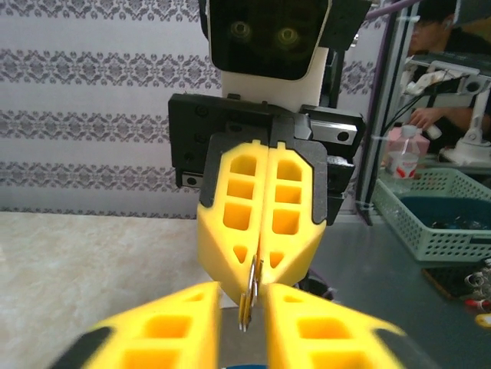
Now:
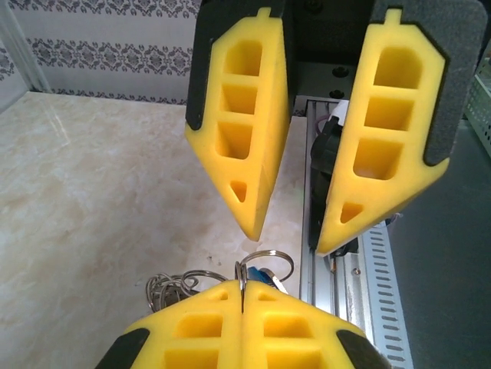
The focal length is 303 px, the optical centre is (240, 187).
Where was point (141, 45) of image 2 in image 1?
[94, 165]
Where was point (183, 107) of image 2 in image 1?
[132, 217]
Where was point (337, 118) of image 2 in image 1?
hidden
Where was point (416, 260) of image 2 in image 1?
hidden
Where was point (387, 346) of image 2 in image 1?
out of view
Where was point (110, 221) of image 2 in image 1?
[41, 340]
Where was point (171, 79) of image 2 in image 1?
[120, 194]
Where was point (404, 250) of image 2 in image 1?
hidden
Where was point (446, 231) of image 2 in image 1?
[382, 313]
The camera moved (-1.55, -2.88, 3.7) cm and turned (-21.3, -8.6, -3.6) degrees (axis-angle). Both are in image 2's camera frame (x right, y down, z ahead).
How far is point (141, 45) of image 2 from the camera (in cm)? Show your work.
Same point in image 1: (94, 165)
Lens distortion: small
Without the rotation = (94, 165) rotated by (21.3, 8.6, 3.6) degrees = (140, 39)
Disparity in y = 39 − 45 = -6 px, too small to triangulate
Estimated depth ≈ 70.5 cm
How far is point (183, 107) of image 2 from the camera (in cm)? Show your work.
Same point in image 1: (132, 217)
Lens distortion: small
Without the rotation = (132, 217) rotated by (21.3, 8.6, 3.6) degrees = (180, 98)
Disparity in y = 98 − 107 = -9 px, too small to triangulate
Estimated depth ≈ 70.9 cm
